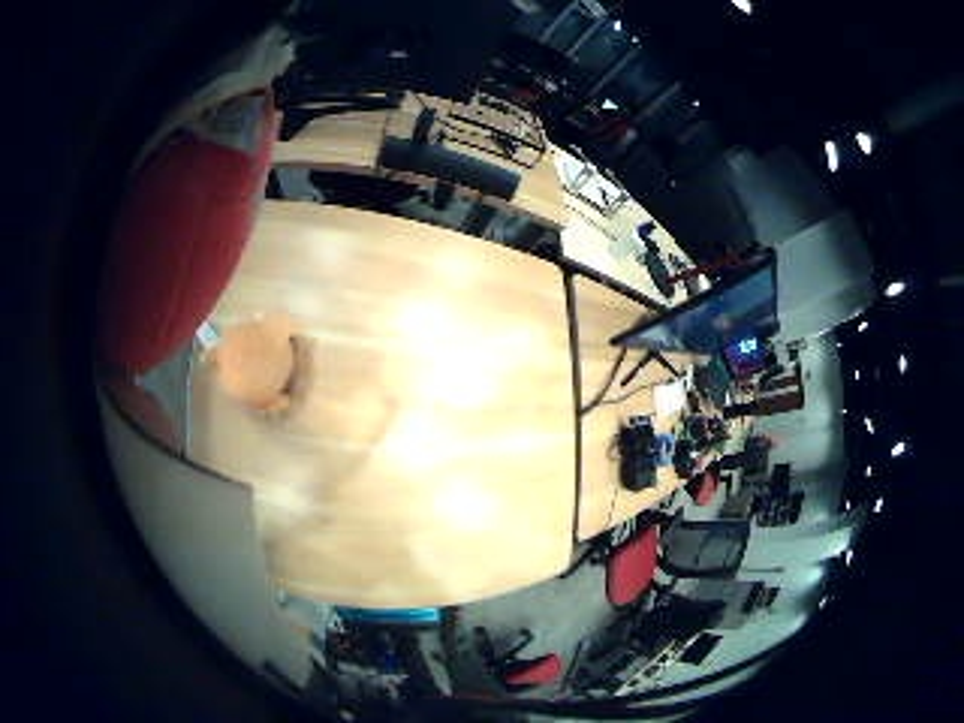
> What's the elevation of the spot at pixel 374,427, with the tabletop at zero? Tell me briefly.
It's 0 mm up.
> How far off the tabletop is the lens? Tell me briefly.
The camera is at 384 mm.
